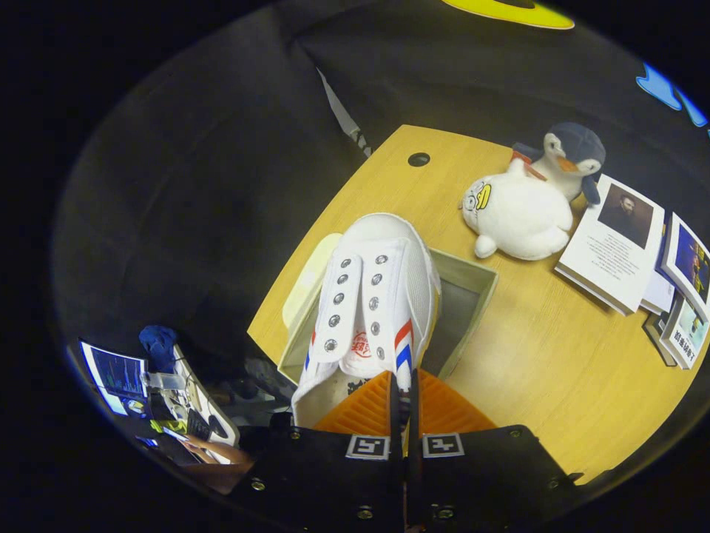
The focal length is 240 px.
Operator: If you stretched a string from the books @ [612, 255] straight to point [427, 96], how long would it be? I need it in m. Reply in plain English.
Robot: In the real scene, the books @ [612, 255] and point [427, 96] are separated by 0.640 metres, point to point.
Operator: Is the red logo @ [362, 346] or is the books @ [612, 255] the farther one from the camera? Reply in plain English.
Robot: Comparing the books @ [612, 255] and the red logo @ [362, 346], the more distant object is the books.
Operator: Find which of the white sneaker @ [377, 288] and the wooden desk @ [553, 356] lies farther from the camera. Reply in plain English.
Robot: Of the white sneaker @ [377, 288] and the wooden desk @ [553, 356], the one sitting further away is the wooden desk.
Operator: Check if point [222, 280] is closer to camera than point [302, 289]. (yes/no)
Robot: No
Operator: How far do you reckon the wooden desk @ [553, 356] is from the red logo @ [362, 346]? I need it in m. Reply in plain English.
Robot: Taking depth into account, the wooden desk @ [553, 356] and the red logo @ [362, 346] are 0.359 metres apart.
Operator: Guess how far point [473, 382] is from the lens. I need it in m. Reply in plain English.
Robot: The camera sees point [473, 382] at a depth of 0.326 metres.
Operator: Checking: how far is point [225, 178] from my camera right now? I need it in m. Reply in plain English.
Robot: The depth at point [225, 178] is 0.704 metres.
Operator: Distance of point [255, 149] from the lens? I need it in m. Reply in plain English.
Robot: Point [255, 149] sits 0.705 metres from the camera.
